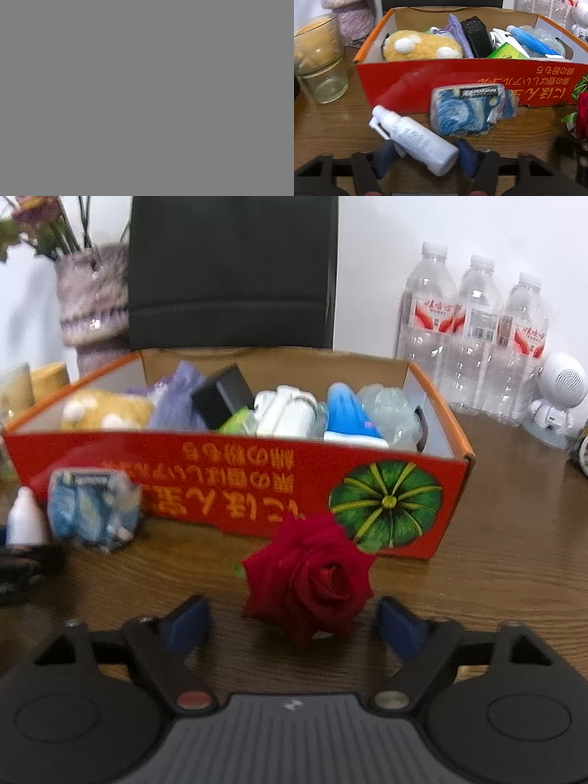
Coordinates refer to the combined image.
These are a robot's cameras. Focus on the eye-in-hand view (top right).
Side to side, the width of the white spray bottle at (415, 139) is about 0.03 meters.
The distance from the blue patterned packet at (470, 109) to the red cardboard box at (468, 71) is 0.03 meters.
